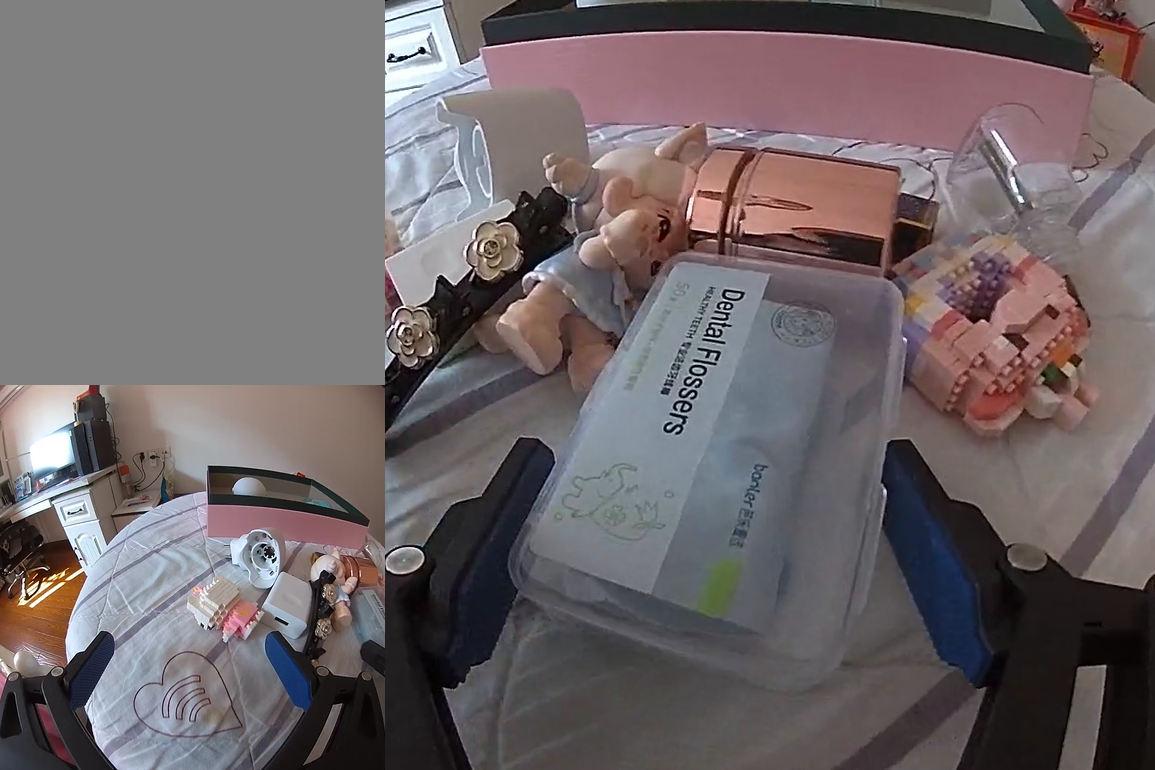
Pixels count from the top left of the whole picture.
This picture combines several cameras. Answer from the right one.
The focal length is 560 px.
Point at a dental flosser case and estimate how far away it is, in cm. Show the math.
Pixel: (713, 457)
Endpoints: (588, 397), (882, 505)
Apparent size = √((882 - 588)² + (505 - 397)²) = 313 px
Real size ≈ 5.8 cm
Depth = focal length · real size / apparent size = 560 · 5.8 / 313 = 10.4 cm
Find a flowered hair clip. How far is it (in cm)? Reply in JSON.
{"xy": [433, 321], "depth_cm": 12.9}
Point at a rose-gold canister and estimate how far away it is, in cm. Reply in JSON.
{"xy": [795, 217], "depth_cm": 13.6}
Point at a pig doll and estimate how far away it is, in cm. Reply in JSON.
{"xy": [587, 267], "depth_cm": 13.5}
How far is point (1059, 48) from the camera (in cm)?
17.0
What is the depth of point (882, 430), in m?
0.101
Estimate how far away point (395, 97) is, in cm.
107.0
